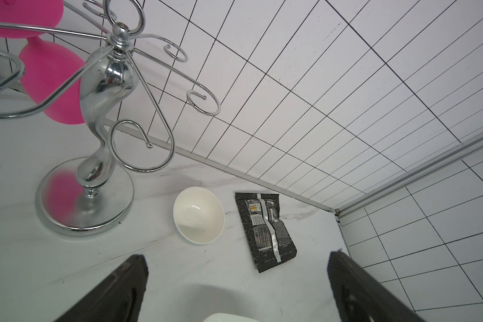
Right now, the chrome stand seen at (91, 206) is 370 millimeters from the gripper tips.
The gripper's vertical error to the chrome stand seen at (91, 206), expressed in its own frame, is 155 millimeters down.
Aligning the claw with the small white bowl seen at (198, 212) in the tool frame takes 80 millimeters to the left and 241 millimeters down.
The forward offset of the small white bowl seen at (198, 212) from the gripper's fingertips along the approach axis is 288 millimeters.
